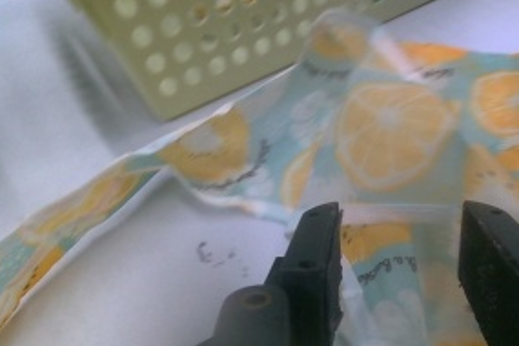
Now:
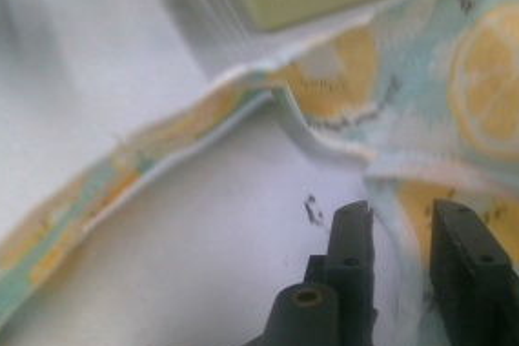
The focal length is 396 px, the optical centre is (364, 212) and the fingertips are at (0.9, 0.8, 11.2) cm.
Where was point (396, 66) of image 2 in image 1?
[264, 133]
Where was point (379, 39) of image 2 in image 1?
[248, 115]
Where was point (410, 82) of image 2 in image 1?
[277, 143]
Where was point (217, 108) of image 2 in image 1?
[120, 189]
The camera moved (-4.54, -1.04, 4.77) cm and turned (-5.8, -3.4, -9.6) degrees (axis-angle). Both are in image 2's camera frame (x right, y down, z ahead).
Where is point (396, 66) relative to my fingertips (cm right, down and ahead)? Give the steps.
Match in image 1: (264, 133)
Lens distortion: small
Corrected for the turn = (264, 133) rotated by (5.8, 3.4, 9.6) degrees = (304, 78)
Shift in x = 304 - 396 = -92 px
Pixels from centre = 304 - 364 = -60 px
Depth = (focal length × move right - pixels from centre × move ahead) / shift = (396 × (-4.54) - (-60) × 4.77) / (-92) = (-1797.84 - (-286.2)) / (-92) = -1511.64 / (-92) = 16.4 cm
Right of the camera = (x - centre x) × depth / focal length = (396 - 364) × 16.4 / 396 = 1.3 cm
Down from the camera = (y - centre y) × depth / focal length = (66 - 212) × 16.4 / 396 = -6.0 cm
Offset = (right, down, depth) - fingertips = (1.3, -6.0, 16.4) - (0.9, 0.8, 11.2) = (0.4, -6.8, 5.2) cm
Between the fingers? no
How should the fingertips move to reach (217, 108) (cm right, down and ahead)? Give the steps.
Match in image 1: (120, 189)
Lens distortion: small
Corrected for the turn = (120, 189) rotated by (5.8, 3.4, 9.6) degrees = (158, 112)
Shift in x = 158 - 217 = -59 px
Pixels from centre = 158 - 364 = -206 px
Depth = (focal length × move right - pixels from centre × move ahead) / shift = (396 × (-4.54) - (-206) × 4.77) / (-59) = (-1797.84 - (-982.62)) / (-59) = -815.22 / (-59) = 13.8 cm
Right of the camera = (x - centre x) × depth / focal length = (217 - 364) × 13.8 / 396 = -5.1 cm
Down from the camera = (y - centre y) × depth / focal length = (108 - 212) × 13.8 / 396 = -3.6 cm
Offset = (right, down, depth) - fingertips = (-5.1, -3.6, 13.8) - (0.9, 0.8, 11.2) = (-6.0, -4.4, 2.6) cm
Between the fingers? no
